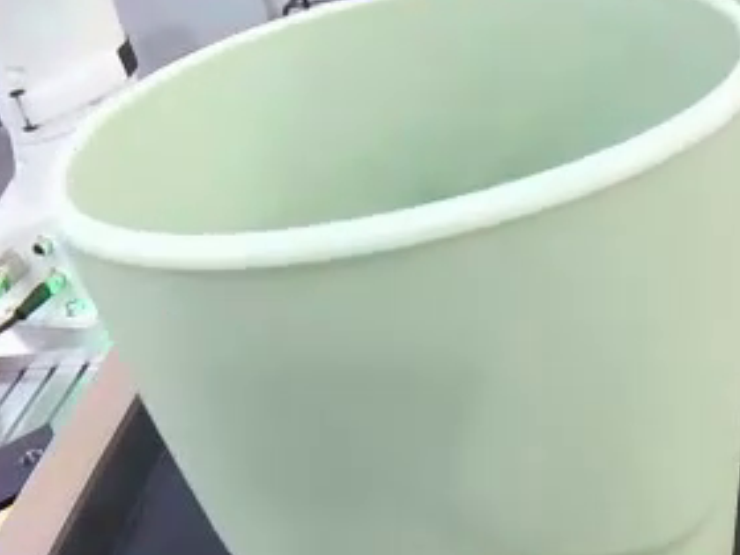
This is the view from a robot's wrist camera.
Find the distance between point (125, 165) and the camera. Answer in a sentence.
=> Point (125, 165) has a depth from the camera of 5.0 inches.
Find the distance between point (717, 318) and the camera. Answer in a sentence.
=> Point (717, 318) has a depth from the camera of 3.6 inches.
Find the distance between point (25, 236) and the camera. Answer in a sentence.
=> Point (25, 236) has a depth from the camera of 28.0 inches.
Find the distance between point (574, 318) and the camera. Answer in a sentence.
=> Point (574, 318) has a depth from the camera of 3.2 inches.
Find the distance between point (56, 268) and the camera. Answer in a sentence.
=> Point (56, 268) has a depth from the camera of 27.8 inches.
Find the distance between point (691, 257) and the camera. Answer in a sentence.
=> Point (691, 257) has a depth from the camera of 3.3 inches.
